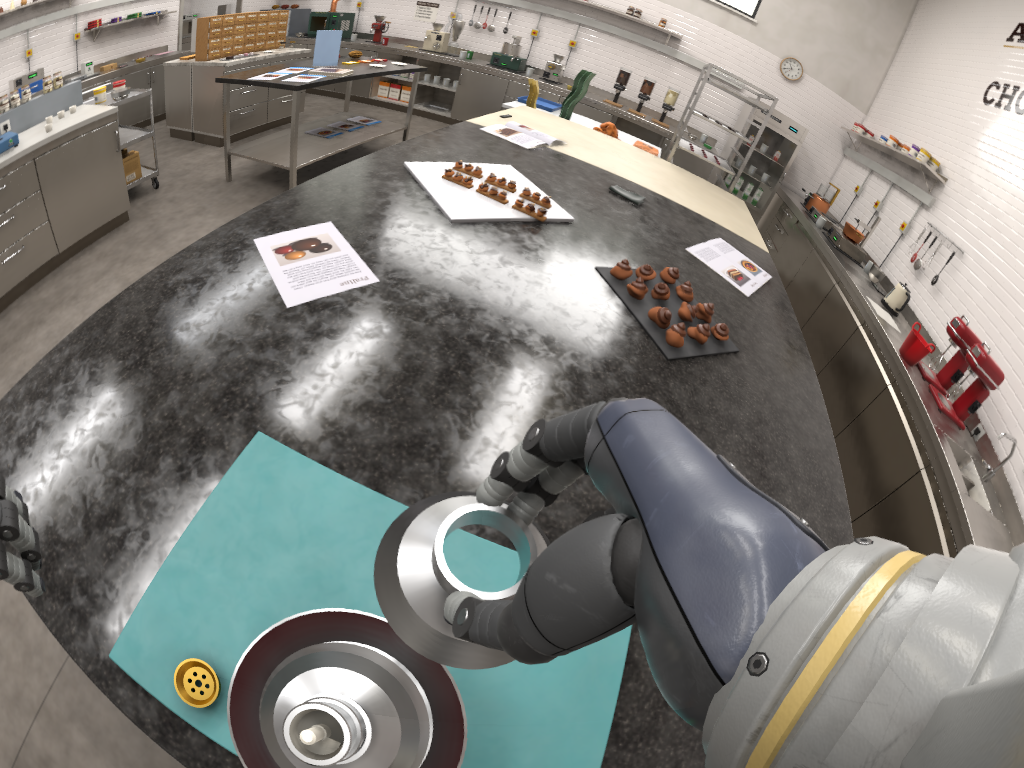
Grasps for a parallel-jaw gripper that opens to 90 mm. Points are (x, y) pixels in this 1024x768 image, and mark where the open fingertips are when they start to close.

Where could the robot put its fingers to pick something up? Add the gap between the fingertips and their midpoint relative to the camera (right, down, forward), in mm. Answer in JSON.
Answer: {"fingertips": [[201, 715], [202, 652]], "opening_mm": 78, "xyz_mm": [-348, 337, 314]}

